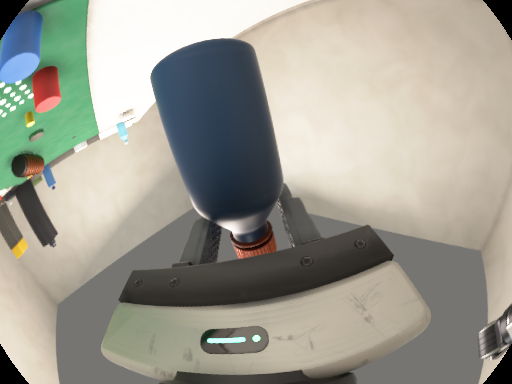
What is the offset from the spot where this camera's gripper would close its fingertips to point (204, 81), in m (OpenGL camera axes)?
(-0.013, 0.052, 0.092)

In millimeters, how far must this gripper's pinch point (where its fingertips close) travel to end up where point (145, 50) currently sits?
447

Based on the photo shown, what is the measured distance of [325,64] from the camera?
1.25m

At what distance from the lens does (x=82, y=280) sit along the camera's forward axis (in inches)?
66.74

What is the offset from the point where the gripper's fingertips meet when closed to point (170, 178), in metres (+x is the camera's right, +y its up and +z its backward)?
(-1.464, 0.240, -2.689)

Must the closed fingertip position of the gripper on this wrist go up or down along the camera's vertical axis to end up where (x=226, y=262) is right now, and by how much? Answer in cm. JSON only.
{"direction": "down", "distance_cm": 1.9}

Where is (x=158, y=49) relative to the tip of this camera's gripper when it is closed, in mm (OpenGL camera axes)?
(-236, 364, -148)

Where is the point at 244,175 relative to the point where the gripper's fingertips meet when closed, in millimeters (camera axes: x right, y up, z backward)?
(2, 15, 72)

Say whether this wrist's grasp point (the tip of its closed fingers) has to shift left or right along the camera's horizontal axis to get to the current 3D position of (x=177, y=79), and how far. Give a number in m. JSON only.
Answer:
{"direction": "left", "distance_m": 0.025}

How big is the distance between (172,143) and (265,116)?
1.84 inches

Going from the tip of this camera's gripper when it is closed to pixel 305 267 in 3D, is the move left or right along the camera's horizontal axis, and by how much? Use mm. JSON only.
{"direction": "right", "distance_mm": 23}

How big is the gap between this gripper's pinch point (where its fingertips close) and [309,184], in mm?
2036

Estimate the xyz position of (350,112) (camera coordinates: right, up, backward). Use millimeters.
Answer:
(852, 716, -1352)

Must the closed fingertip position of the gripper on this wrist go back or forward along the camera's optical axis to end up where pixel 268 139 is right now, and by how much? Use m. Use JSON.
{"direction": "back", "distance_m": 0.068}

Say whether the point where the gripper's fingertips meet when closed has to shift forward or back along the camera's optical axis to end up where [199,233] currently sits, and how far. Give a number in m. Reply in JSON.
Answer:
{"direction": "back", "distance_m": 0.045}

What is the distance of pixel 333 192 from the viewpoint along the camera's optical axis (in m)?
1.90

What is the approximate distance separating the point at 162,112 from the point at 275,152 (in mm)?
61

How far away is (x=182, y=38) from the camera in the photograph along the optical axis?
0.29 meters

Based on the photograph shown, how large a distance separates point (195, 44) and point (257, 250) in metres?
0.12

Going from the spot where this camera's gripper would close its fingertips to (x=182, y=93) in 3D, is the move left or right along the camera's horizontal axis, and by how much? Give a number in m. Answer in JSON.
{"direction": "left", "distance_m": 0.023}
